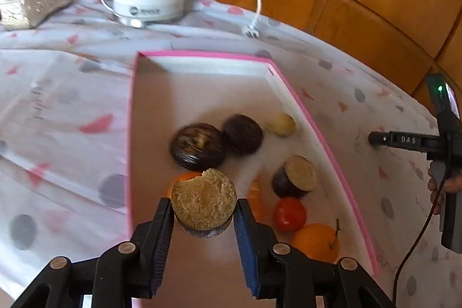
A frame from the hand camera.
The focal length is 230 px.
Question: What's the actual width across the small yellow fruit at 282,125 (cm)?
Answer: Around 2.6 cm, I'd say.

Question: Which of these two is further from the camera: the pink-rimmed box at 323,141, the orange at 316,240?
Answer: That's the pink-rimmed box.

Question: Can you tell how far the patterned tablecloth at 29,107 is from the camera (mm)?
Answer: Somewhere near 215 mm.

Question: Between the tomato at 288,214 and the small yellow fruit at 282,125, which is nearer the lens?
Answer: The nearer one is the tomato.

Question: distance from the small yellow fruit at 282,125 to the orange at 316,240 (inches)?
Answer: The distance is about 5.1 in.

